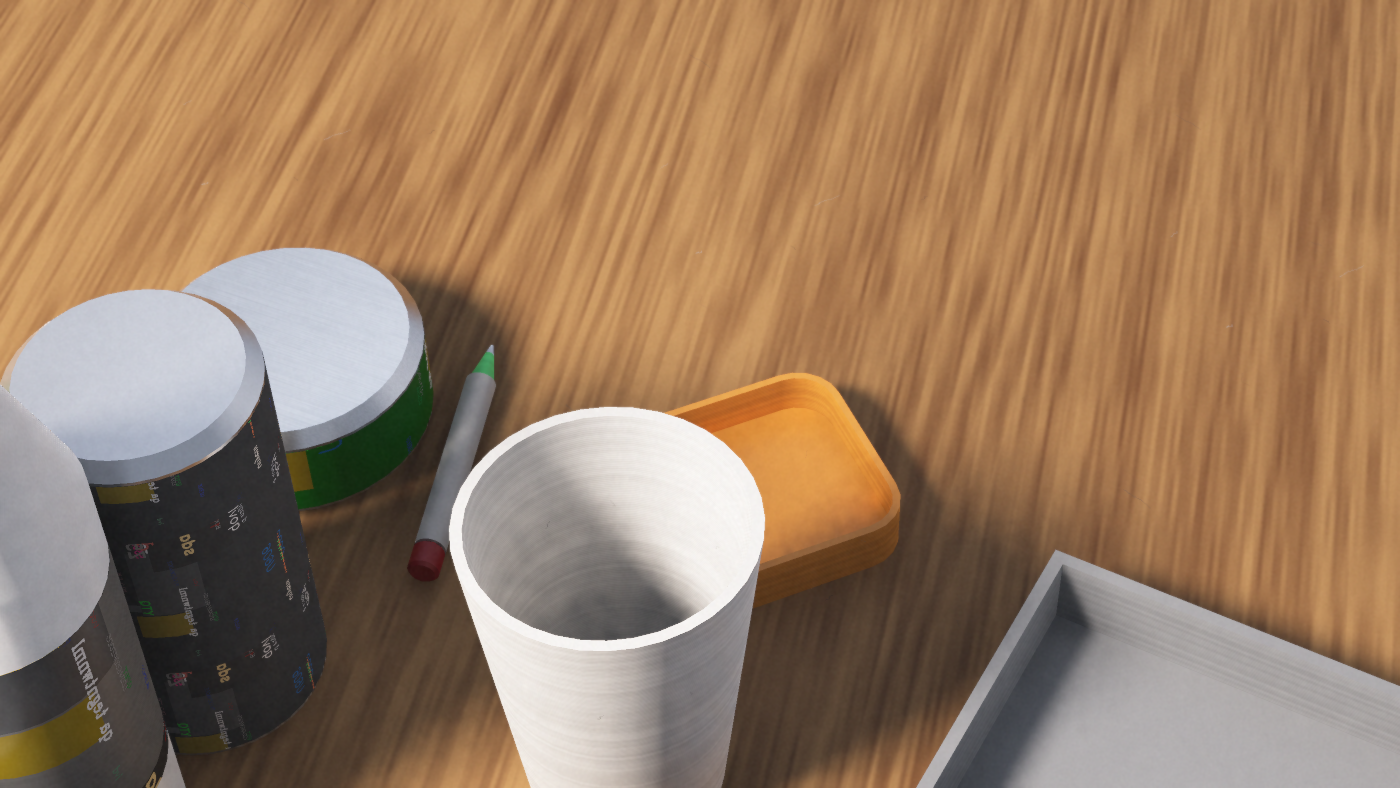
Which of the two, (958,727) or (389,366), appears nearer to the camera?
(958,727)

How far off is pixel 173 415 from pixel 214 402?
0.41 inches

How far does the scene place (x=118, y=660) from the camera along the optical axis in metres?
0.59

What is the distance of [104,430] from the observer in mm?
595

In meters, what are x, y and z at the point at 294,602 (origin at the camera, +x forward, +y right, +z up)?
(0.658, -0.108, -0.056)

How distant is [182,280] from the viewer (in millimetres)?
804

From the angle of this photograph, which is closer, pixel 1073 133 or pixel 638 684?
pixel 638 684

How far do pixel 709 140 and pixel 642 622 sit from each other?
0.23 meters

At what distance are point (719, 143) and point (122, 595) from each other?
1.053ft

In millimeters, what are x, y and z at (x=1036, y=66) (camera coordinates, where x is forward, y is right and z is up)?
(866, 118, 115)

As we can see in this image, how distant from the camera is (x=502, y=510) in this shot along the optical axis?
24.42 inches

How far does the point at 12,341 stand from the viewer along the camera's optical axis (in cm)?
78.7

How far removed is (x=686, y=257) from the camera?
0.81 meters

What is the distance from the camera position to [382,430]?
72.5 centimetres

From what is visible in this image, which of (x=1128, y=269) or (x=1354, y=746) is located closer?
(x=1354, y=746)

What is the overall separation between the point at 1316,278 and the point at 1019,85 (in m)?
0.13

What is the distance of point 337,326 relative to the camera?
2.425ft
